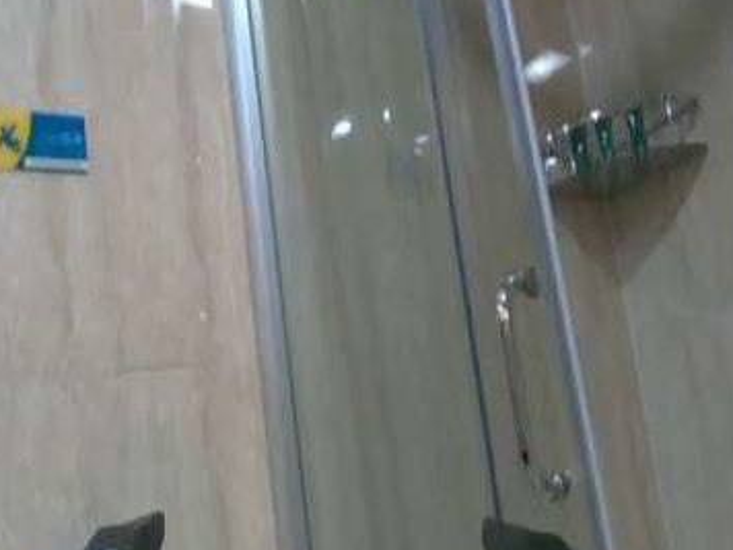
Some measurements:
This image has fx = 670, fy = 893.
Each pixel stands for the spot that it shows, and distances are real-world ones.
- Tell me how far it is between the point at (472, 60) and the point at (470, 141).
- 6.3cm
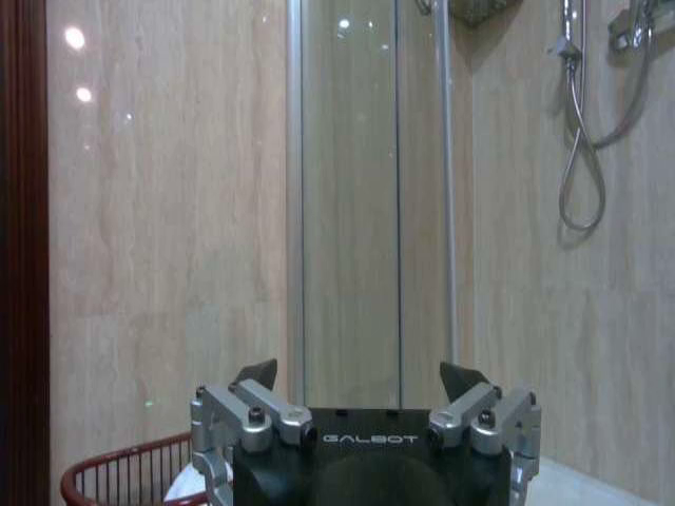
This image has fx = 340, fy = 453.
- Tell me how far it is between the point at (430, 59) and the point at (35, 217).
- 76.6cm
